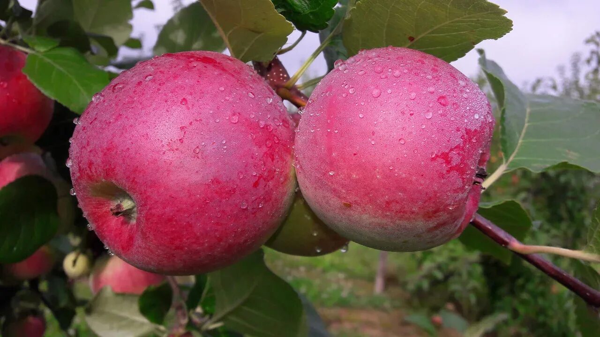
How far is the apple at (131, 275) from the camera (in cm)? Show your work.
Endpoints: (91, 275), (165, 278)
Real size ≈ 6.0 cm
Size in pixels = √((165 − 91)² + (278 − 275)²) = 74 px
Focal length ≈ 440 px
Depth = focal length × real size ÷ size in pixels = 440 × 6.0 ÷ 74 = 35.7 cm
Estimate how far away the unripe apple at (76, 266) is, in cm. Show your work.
Endpoints: (76, 250), (76, 279)
Real size ≈ 2.2 cm
Size in pixels = 279 − 250 = 29 px
Depth = focal length × real size ÷ size in pixels = 440 × 2.2 ÷ 29 = 33.4 cm
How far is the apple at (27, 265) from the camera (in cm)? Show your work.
Endpoints: (10, 275), (53, 253)
Real size ≈ 3.6 cm
Size in pixels = √((53 − 10)² + (275 − 253)²) = 48 px
Depth = focal length × real size ÷ size in pixels = 440 × 3.6 ÷ 48 = 33.0 cm
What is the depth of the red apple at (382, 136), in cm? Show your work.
Endpoints: (395, 46), (395, 252)
Real size ≈ 7.0 cm
Size in pixels = 252 − 46 = 206 px
Depth = focal length × real size ÷ size in pixels = 440 × 7.0 ÷ 206 = 15.0 cm
